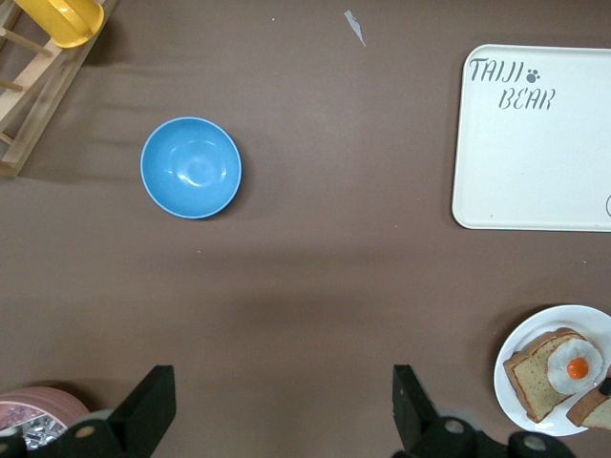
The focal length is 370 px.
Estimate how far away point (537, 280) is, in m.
0.587
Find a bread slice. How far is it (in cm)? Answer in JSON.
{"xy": [590, 412], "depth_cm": 49.1}
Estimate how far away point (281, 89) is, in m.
0.535
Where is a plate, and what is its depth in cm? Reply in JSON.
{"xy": [590, 322], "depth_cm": 57.9}
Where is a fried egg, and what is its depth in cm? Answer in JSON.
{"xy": [574, 367], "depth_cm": 57.0}
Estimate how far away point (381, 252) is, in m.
0.574
